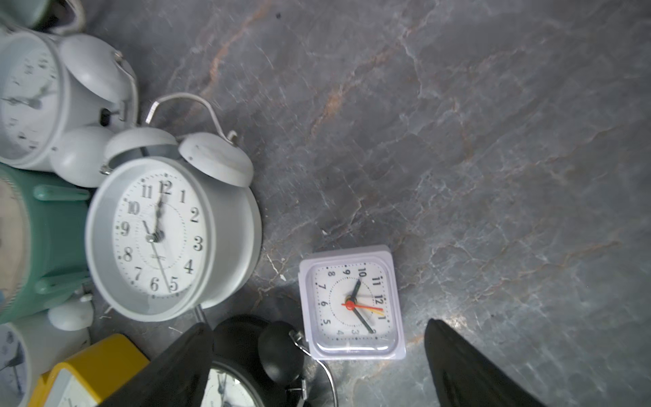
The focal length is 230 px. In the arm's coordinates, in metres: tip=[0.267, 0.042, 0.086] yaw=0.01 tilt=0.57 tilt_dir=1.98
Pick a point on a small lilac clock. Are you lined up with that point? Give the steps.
Small lilac clock: pixel (350, 303)
Going straight down, the gripper lands at: (340, 291)
Gap right in the image ≈ 0.007 m
Gap up in the image ≈ -0.004 m
Image right, in the arm's axes = (cos(yaw), sin(yaw)) = (cos(0.01), sin(0.01)) = (1.000, 0.010)
Image up, in the arm's axes = (-sin(yaw), cos(yaw)) = (-0.010, 1.000)
Move = gap right × image right + gap up × image up = 0.007 × (1.000, 0.010) + (-0.004) × (-0.010, 1.000) = (0.007, -0.004) m
New position = tip + move = (0.267, 0.042) + (0.007, -0.004) = (0.274, 0.038) m
Length of the move = √(0.007² + (-0.004)²) = 0.008 m
Lined up (within 0.02 m)? 0.008 < 0.02, so yes
